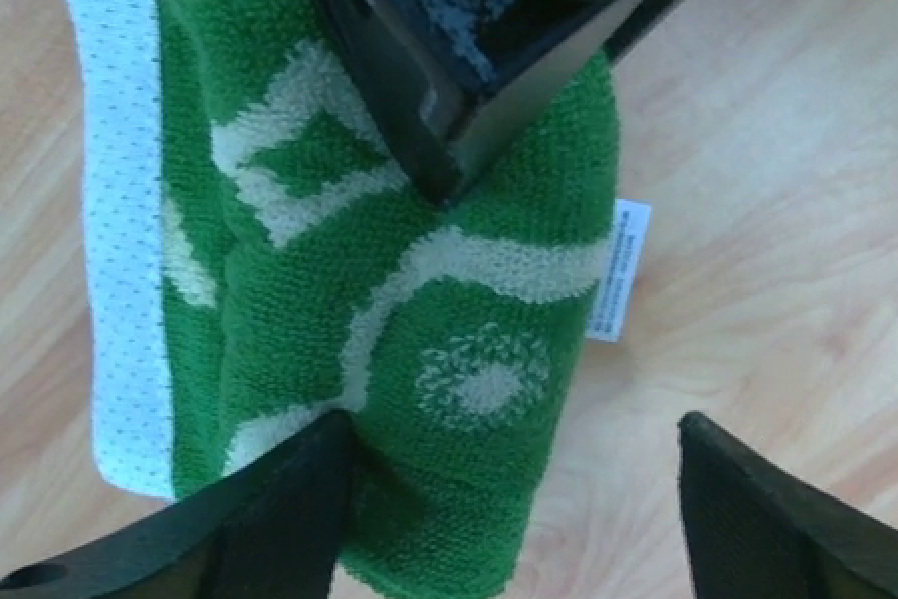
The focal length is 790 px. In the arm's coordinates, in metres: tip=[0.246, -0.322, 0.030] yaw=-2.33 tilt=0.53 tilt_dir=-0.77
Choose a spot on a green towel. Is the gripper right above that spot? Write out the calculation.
Green towel: at (318, 292)
Going straight down, the gripper lands at: (511, 441)
Offset right in the image ≈ -0.030 m
Offset up in the image ≈ 0.034 m
Image right, in the arm's axes = (cos(yaw), sin(yaw)) = (cos(-2.33), sin(-2.33)) = (-0.688, -0.725)
Image up, in the arm's axes = (-sin(yaw), cos(yaw)) = (0.725, -0.688)
Move = offset right * image right + offset up * image up = -0.030 * (-0.688, -0.725) + 0.034 * (0.725, -0.688) = (0.045, -0.002) m
Target = tip + move = (0.246, -0.322) + (0.045, -0.002) = (0.291, -0.324) m
Length of the move = sqrt(0.045^2 + (-0.002)^2) = 0.045 m
Lined up (within 0.02 m)? 0.045 >= 0.02, so no
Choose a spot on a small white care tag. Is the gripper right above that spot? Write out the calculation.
Small white care tag: at (631, 222)
Going straight down, the gripper lands at: (511, 441)
Offset right in the image ≈ 0.024 m
Offset up in the image ≈ 0.038 m
Image right, in the arm's axes = (cos(yaw), sin(yaw)) = (cos(-2.33), sin(-2.33)) = (-0.688, -0.725)
Image up, in the arm's axes = (-sin(yaw), cos(yaw)) = (0.725, -0.688)
Move = offset right * image right + offset up * image up = 0.024 * (-0.688, -0.725) + 0.038 * (0.725, -0.688) = (0.011, -0.044) m
Target = tip + move = (0.246, -0.322) + (0.011, -0.044) = (0.257, -0.366) m
Length of the move = sqrt(0.011^2 + (-0.044)^2) = 0.045 m
Lined up (within 0.02 m)? 0.045 >= 0.02, so no
